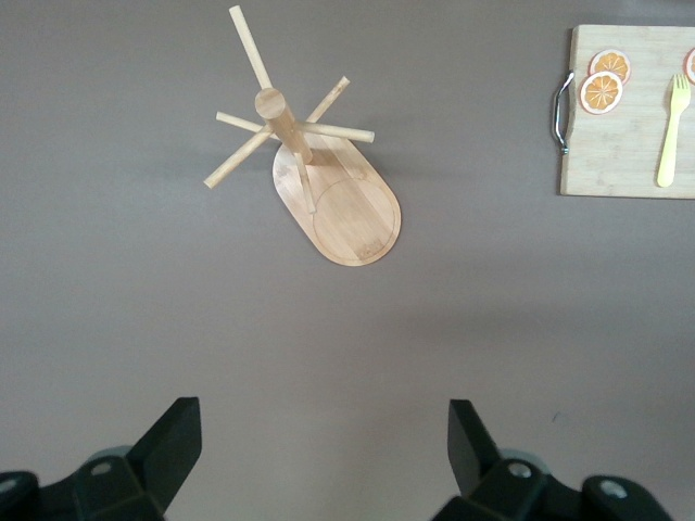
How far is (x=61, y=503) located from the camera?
0.100m

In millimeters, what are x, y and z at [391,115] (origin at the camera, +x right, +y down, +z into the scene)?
(59, -219, 615)

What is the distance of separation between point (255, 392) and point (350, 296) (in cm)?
21.2

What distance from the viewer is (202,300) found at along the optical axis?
63.9 centimetres

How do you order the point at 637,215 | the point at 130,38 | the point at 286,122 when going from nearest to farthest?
the point at 286,122 < the point at 130,38 < the point at 637,215

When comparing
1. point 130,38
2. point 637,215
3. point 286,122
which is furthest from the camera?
point 637,215

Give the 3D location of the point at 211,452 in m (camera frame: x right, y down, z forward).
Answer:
(-0.223, 0.298, 0.667)

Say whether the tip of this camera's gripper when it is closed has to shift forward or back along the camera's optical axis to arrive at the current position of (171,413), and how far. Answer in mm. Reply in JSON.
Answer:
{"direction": "back", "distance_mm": 29}

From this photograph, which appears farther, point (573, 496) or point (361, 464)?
point (361, 464)

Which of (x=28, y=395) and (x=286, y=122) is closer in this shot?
(x=286, y=122)

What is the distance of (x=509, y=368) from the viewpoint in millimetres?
660

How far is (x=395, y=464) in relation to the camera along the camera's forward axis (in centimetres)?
67.5

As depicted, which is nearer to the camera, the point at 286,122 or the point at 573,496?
the point at 573,496

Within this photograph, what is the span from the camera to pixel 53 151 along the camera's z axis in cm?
61.0

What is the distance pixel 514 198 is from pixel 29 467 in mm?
864

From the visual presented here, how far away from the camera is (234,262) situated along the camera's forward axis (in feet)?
2.078

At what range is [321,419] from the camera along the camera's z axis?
664 mm

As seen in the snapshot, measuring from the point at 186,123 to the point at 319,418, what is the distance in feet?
1.610

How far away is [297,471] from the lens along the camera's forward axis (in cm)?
67.4

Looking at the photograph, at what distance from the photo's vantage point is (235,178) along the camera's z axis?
2.034ft

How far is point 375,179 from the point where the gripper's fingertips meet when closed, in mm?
490

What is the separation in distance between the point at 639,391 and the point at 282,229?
2.031ft

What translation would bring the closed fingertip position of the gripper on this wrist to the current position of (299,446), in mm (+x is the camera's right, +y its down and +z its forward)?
(-72, 227, 504)

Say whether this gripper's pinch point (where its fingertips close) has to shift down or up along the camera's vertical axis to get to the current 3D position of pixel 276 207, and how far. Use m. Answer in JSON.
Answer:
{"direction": "up", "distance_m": 0.147}

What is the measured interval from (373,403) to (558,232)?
1.275 ft

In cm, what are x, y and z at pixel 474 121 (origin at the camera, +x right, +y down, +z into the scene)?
(18.1, -21.2, 61.8)

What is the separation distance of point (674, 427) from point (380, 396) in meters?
0.481
